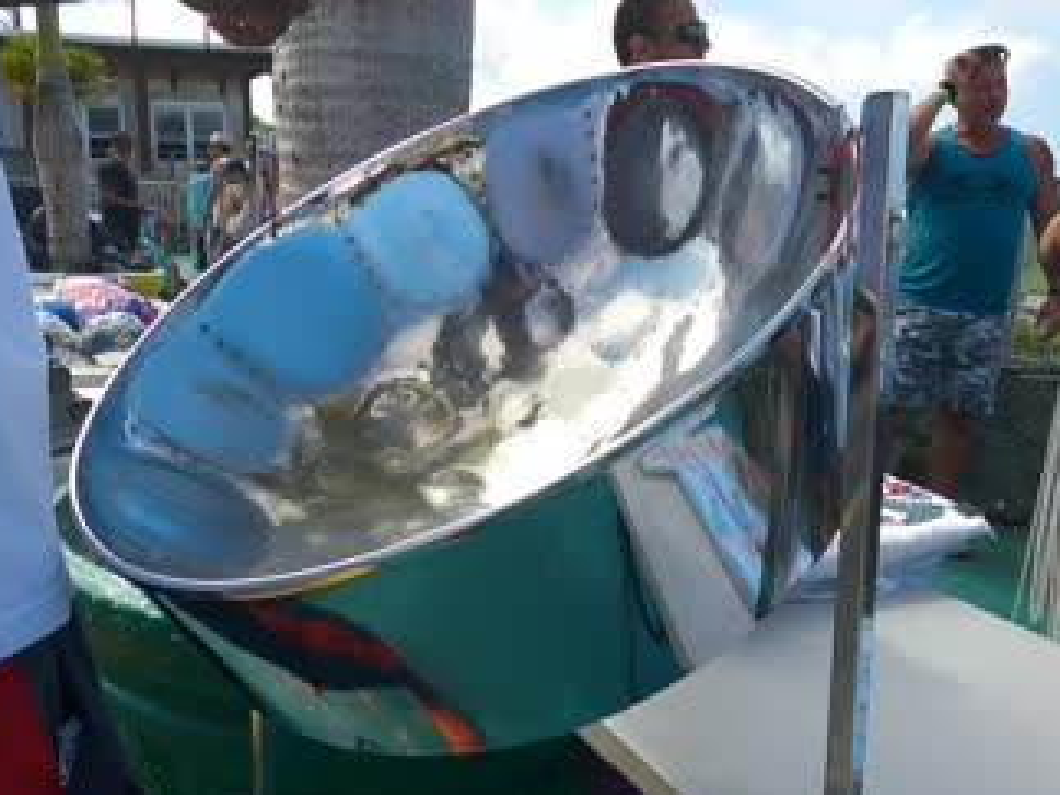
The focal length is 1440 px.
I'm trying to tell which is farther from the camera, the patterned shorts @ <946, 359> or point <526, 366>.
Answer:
When the patterned shorts @ <946, 359> and point <526, 366> are compared by camera distance, the farther is the patterned shorts @ <946, 359>.
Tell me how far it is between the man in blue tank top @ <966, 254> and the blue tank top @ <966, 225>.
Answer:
A straight line from the man in blue tank top @ <966, 254> to the blue tank top @ <966, 225> would be 0.10m long.
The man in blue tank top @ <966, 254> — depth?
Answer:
The range from the camera to the man in blue tank top @ <966, 254> is 4.74m.
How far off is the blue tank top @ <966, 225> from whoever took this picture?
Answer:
Relative to the camera, the blue tank top @ <966, 225> sits at a depth of 4.71m.
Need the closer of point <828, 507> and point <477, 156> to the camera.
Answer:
Comparing point <828, 507> and point <477, 156>, the smaller distance from the camera belongs to point <828, 507>.
